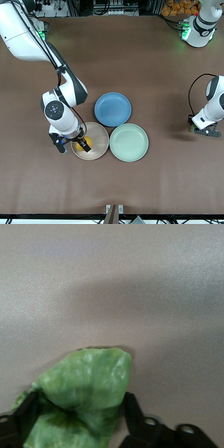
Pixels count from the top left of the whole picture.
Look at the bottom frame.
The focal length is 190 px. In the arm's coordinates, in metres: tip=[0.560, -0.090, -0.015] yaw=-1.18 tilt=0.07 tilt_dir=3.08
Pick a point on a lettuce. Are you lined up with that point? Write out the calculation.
Lettuce: pixel (88, 386)
Spot straight below the gripper: (82, 405)
Error right in the picture ≈ 0.007 m
Error up in the picture ≈ 0.031 m
Picture right, in the arm's axes = (cos(yaw), sin(yaw)) = (cos(-1.18), sin(-1.18)) = (0.381, -0.925)
Picture up, in the arm's axes = (-sin(yaw), cos(yaw)) = (0.925, 0.381)
Move = error right * picture right + error up * picture up = 0.007 * (0.381, -0.925) + 0.031 * (0.925, 0.381) = (0.031, 0.005) m
New position = tip + move = (0.560, -0.090) + (0.031, 0.005) = (0.591, -0.085) m
Distance to move = sqrt(0.031^2 + 0.005^2) = 0.031 m
Lined up (within 0.02 m)? 0.031 >= 0.02, so no
